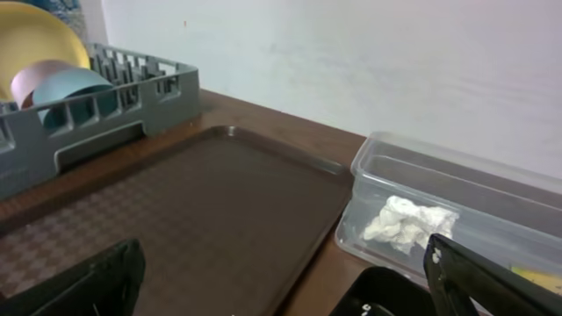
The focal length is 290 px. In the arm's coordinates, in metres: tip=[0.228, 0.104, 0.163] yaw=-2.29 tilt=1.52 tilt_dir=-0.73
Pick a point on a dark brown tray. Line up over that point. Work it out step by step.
Dark brown tray: at (229, 204)
Going straight down, the gripper lands: below the image
Offset right in the image ≈ -0.055 m
Offset up in the image ≈ 0.235 m
Image right, in the arm's axes = (cos(yaw), sin(yaw)) = (cos(-2.29), sin(-2.29)) = (-0.659, -0.752)
Image up, in the arm's axes = (-sin(yaw), cos(yaw)) = (0.752, -0.659)
Move = offset right × image right + offset up × image up = -0.055 × (-0.659, -0.752) + 0.235 × (0.752, -0.659) = (0.213, -0.114) m
Target = tip + move = (0.228, 0.104) + (0.213, -0.114) = (0.441, -0.010) m
Distance to move = √(0.213² + (-0.114)²) = 0.242 m
Lined up before the move (within 0.02 m)? 0.242 ≥ 0.02, so no
